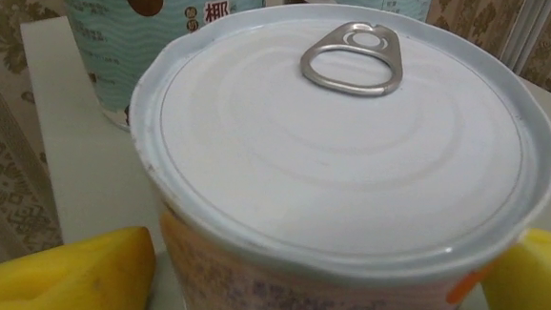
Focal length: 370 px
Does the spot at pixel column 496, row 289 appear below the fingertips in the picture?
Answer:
Yes
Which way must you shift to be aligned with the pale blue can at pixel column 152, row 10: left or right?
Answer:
Left
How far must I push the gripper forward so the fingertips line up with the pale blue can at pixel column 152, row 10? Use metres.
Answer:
0.04 m
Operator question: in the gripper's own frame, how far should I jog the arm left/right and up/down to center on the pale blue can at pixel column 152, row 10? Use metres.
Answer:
Left by 0.05 m and up by 0.05 m
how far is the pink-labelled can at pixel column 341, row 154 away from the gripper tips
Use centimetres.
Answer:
4 cm
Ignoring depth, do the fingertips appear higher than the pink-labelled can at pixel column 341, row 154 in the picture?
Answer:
No
